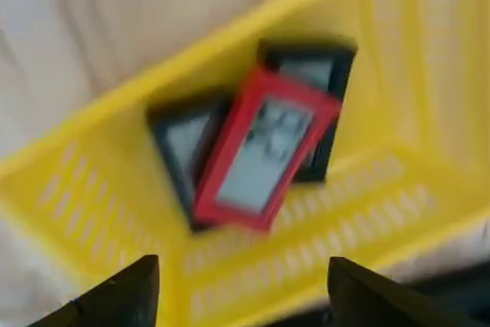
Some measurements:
Input: To get to the red timer, what vertical direction in the photo does the yellow basket seen at (79, 187) need to move in?
Output: Up.
Input: Lateral avoidance of the red timer: which direction should the gripper move?
Output: Left.
Input: Answer left or right: which side of the hand is the yellow basket seen at (79, 187) on in the photo?
Output: Left.
Input: Quick check: if the gripper pushes 3 in straight ahead, do the fingertips go beyond the yellow basket seen at (79, 187)? Return a boolean.
Output: True
